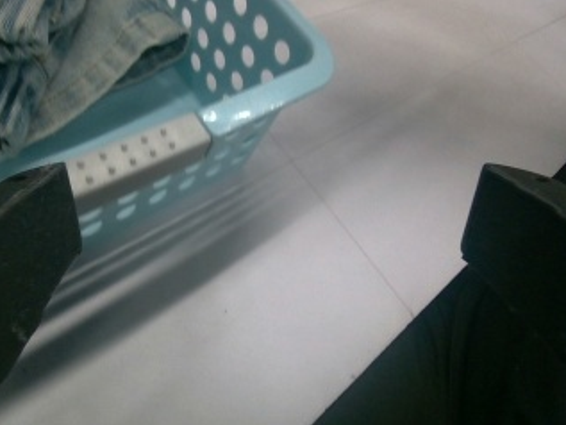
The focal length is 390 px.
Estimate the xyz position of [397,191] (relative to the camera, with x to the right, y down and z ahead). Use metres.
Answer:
(0.068, -0.013, 0.243)

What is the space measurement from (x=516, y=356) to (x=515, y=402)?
0.099 feet

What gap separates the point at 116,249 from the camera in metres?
0.162

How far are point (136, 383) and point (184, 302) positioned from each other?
36 millimetres

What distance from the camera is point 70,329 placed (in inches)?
5.58

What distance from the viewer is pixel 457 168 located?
27.4cm

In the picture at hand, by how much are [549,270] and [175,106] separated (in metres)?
0.184

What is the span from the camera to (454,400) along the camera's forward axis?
26.4cm

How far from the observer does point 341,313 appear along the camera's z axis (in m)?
0.191

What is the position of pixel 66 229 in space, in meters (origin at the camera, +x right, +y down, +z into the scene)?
(-0.043, 0.003, 0.073)

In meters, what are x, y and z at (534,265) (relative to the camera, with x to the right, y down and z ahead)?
(0.046, 0.010, 0.076)

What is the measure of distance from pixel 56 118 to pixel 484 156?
0.907 ft

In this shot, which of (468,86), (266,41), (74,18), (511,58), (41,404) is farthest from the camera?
(511,58)

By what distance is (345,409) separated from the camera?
0.696ft

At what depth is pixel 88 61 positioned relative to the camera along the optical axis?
175 mm

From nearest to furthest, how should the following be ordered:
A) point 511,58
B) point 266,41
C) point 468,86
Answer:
point 266,41, point 468,86, point 511,58

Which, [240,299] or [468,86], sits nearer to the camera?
[240,299]

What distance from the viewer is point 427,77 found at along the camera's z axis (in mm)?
309

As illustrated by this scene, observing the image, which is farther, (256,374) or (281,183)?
(281,183)

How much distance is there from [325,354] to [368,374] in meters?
0.026

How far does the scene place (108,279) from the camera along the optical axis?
155 mm

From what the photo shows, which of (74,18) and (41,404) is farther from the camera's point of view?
(74,18)

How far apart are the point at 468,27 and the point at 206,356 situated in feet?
1.215
